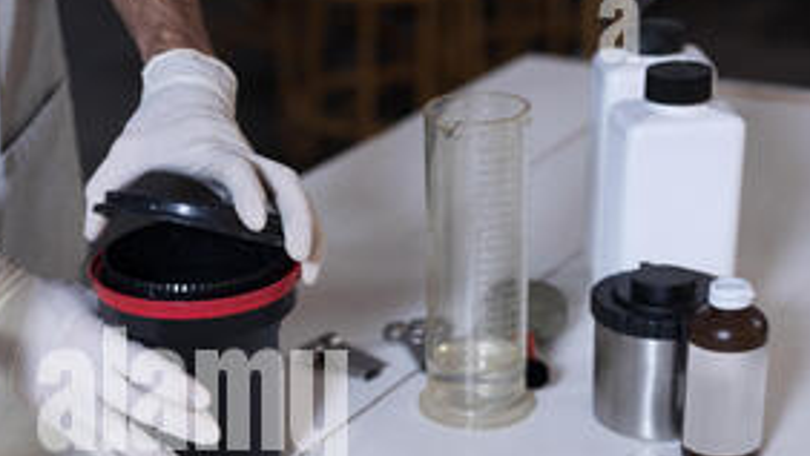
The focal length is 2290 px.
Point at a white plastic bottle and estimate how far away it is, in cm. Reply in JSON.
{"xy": [627, 87], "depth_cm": 182.9}
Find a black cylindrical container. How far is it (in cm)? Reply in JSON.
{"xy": [211, 314], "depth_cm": 156.8}
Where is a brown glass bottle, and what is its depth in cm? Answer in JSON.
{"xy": [725, 380], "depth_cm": 159.8}
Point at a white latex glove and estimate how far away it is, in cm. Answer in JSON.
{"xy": [81, 371], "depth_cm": 163.5}
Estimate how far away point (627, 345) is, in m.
1.66
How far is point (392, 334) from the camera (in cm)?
186.2
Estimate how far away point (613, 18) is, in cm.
188.9
